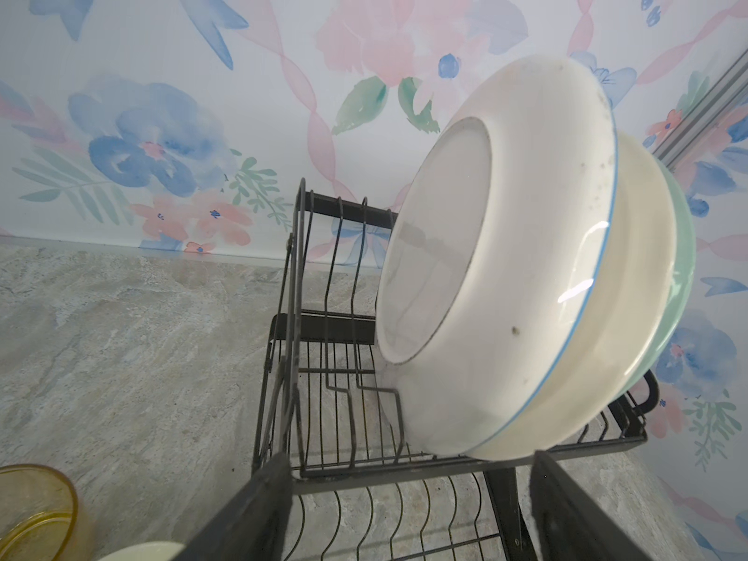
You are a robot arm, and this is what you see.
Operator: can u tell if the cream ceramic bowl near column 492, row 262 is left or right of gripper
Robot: Right
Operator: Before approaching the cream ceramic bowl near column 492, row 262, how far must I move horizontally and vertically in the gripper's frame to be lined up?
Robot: 0.033 m right / 0.041 m up
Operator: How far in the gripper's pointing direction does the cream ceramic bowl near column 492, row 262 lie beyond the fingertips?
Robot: Approximately 0.054 m
